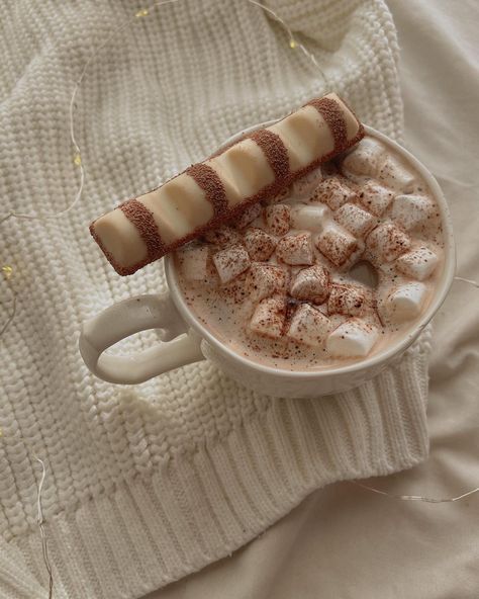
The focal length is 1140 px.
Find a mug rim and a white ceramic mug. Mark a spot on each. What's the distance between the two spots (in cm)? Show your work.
Mug rim: pixel (381, 353), depth ≈ 43.1 cm
White ceramic mug: pixel (210, 348), depth ≈ 44.7 cm
Offset across the image ≈ 6.5 cm
Depth offset = 44.7 − 43.1 = 1.6 cm
Total distance = √(offset across the image² + depth offset²) = √(6.5² + 1.6²) = 6.7 cm
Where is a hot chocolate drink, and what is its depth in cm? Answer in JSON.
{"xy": [320, 265], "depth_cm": 44.6}
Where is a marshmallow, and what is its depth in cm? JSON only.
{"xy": [352, 339], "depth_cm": 42.8}
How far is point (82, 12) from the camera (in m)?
0.565
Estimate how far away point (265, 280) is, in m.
0.441
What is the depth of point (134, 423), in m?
0.500
